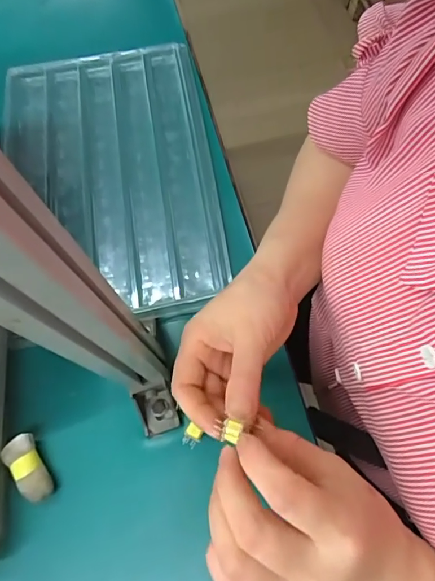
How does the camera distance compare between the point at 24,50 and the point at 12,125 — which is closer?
the point at 12,125

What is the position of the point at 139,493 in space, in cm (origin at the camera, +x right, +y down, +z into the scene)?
(-6.1, 16.0, 38.2)

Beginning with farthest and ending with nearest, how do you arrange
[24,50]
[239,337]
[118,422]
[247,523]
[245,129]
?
[245,129]
[24,50]
[118,422]
[239,337]
[247,523]

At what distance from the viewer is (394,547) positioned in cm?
25.2

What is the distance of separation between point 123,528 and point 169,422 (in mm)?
82

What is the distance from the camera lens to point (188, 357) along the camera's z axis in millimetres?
291

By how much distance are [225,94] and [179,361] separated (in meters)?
1.31

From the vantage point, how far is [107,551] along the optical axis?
36.4 cm

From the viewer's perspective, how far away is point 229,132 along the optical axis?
1361 mm

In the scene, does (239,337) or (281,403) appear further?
(281,403)

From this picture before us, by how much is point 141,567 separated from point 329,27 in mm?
1812

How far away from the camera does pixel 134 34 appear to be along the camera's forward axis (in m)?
0.68

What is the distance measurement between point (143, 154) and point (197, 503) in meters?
0.33

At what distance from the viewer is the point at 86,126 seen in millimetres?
474

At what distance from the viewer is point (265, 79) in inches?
55.60

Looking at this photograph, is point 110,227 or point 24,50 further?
point 24,50

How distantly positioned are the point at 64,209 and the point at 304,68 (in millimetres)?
1320

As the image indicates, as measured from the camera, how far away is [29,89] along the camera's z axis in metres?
0.50

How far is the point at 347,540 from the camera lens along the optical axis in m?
0.22

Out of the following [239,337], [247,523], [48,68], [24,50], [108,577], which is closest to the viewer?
[247,523]

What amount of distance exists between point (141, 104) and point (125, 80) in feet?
0.17

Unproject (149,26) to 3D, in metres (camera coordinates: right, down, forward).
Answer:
(-0.111, -0.427, 0.674)

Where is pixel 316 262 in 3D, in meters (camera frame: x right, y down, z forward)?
(0.075, -0.022, 0.326)
